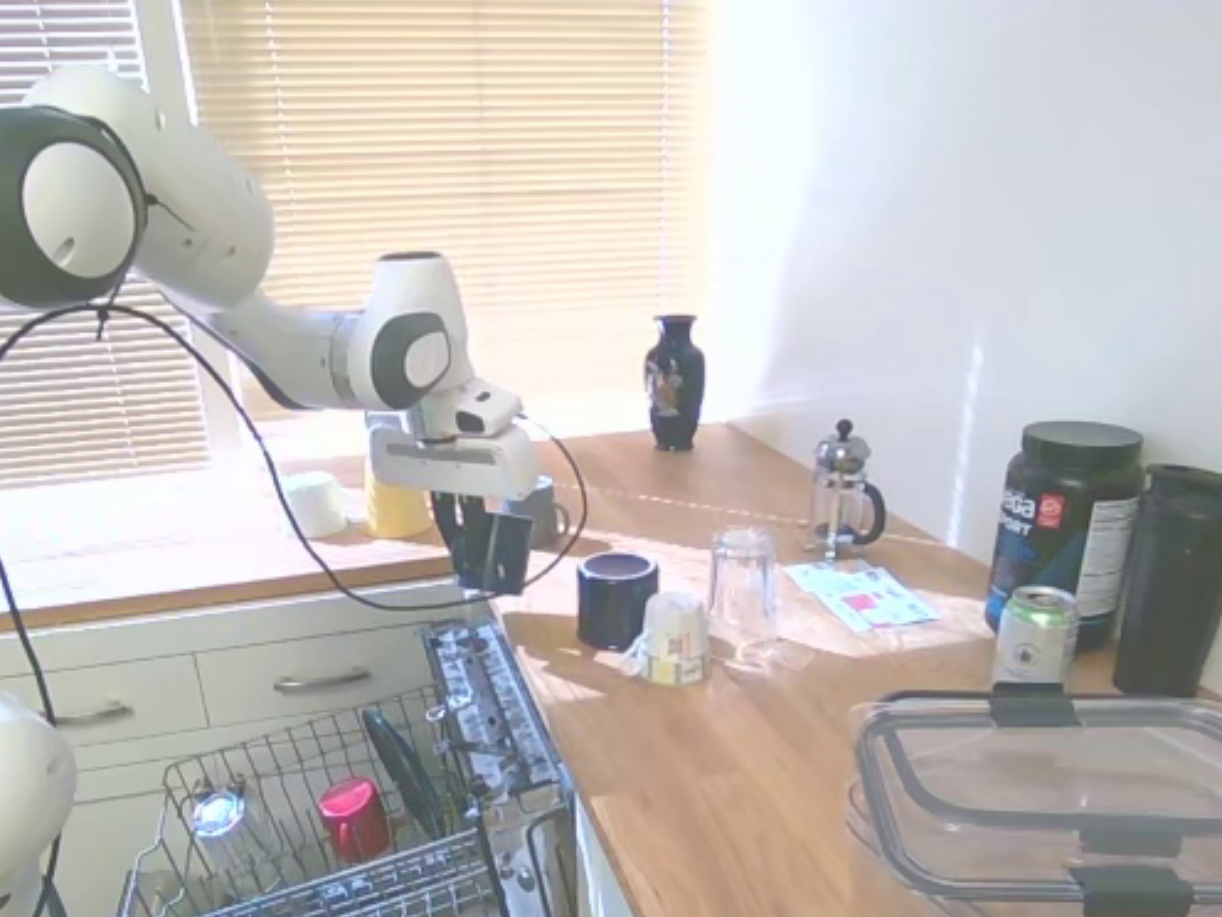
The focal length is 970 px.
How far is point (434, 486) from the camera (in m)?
1.07
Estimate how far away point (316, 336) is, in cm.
90.3
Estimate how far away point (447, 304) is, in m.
0.94
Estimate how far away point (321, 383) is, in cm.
90.8
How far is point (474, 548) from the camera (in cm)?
109.8
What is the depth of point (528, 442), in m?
1.01
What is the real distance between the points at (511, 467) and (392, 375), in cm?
17.0
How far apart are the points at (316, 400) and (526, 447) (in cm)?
21.9
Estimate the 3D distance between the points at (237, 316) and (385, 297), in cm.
13.7
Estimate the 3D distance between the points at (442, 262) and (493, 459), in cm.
20.0
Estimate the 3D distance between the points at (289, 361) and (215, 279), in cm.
21.5
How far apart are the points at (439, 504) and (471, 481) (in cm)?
6.7
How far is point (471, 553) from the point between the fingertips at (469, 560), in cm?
2.6
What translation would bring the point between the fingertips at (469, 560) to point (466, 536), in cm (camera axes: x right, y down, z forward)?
-0.1, -2.7, -3.4
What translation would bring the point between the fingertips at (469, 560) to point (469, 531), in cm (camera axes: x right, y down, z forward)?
0.2, -3.2, -4.0
